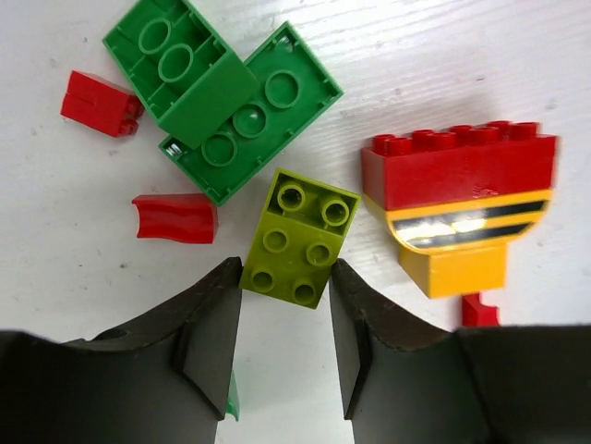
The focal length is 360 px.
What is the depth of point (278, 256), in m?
0.134
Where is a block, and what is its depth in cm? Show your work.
Location: (296, 92)
Opposite edges: (191, 178), (314, 57)
Size in the image = √((314 - 191)² + (178 - 57)²) = 173 px
Actual size ≈ 6.2 cm
Distance from the camera = focal length · actual size / size in the image = 360 · 6.2 / 173 = 12.9 cm
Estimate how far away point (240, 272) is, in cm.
13.6
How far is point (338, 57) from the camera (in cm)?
14.0
